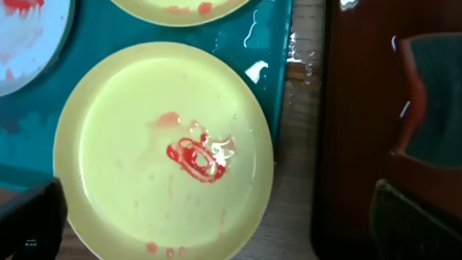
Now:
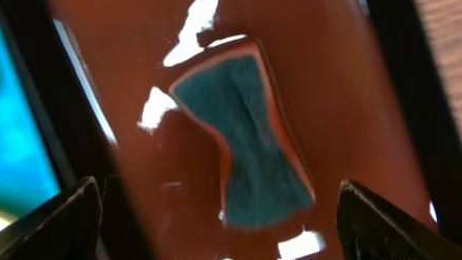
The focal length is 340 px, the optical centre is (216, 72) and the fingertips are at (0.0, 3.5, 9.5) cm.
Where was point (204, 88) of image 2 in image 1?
[442, 47]
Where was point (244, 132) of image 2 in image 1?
[458, 90]
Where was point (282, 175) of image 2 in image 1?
out of view
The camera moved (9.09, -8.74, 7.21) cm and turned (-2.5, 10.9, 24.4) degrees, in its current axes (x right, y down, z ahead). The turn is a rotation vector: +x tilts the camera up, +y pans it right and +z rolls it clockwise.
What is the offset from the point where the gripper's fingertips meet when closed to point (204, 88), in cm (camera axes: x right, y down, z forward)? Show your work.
Match in image 1: (442, 47)
Lens distortion: small
With the camera's turn undone = (442, 47) rotated by (2.5, -10.9, -24.4) degrees = (332, -35)
Shift in x = 332 − 204 = 128 px
Pixels from centre = 332 − 216 = 116 px
Depth = (focal length × move right − pixels from centre × move ahead) / shift = (340 × 9.09 − 116 × 7.21) / 128 = (3090.6 − 836.36) / 128 = 2254.24 / 128 = 17.6 cm
Right of the camera = (x − centre x) × depth / focal length = (204 − 216) × 17.6 / 340 = -0.6 cm
Down from the camera = (y − centre y) × depth / focal length = (88 − 72) × 17.6 / 340 = 0.8 cm
Offset = (right, down, depth) − fingertips = (-0.6, 0.8, 17.6) − (0.0, 3.5, 9.5) = (-0.6, -2.7, 8.1) cm
If I closed now, would that point be between the fingertips? no
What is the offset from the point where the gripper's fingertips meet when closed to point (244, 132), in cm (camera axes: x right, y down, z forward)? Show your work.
Match in image 1: (458, 90)
Lens distortion: small
With the camera's turn undone = (458, 90) rotated by (2.5, -10.9, -24.4) degrees = (358, -4)
Shift in y = -4 − 132 = -136 px
Pixels from centre = -4 − 72 = -76 px
Depth = (focal length × move down − pixels from centre × move ahead) / shift = (340 × (-8.74) − (-76) × 7.21) / (-136) = (-2971.6 − (-547.96)) / (-136) = -2423.64 / (-136) = 17.8 cm
Right of the camera = (x − centre x) × depth / focal length = (244 − 216) × 17.8 / 340 = 1.5 cm
Down from the camera = (y − centre y) × depth / focal length = (132 − 72) × 17.8 / 340 = 3.1 cm
Offset = (right, down, depth) − fingertips = (1.5, 3.1, 17.8) − (0.0, 3.5, 9.5) = (1.5, -0.4, 8.3) cm
If I closed now, would that point be between the fingertips? no
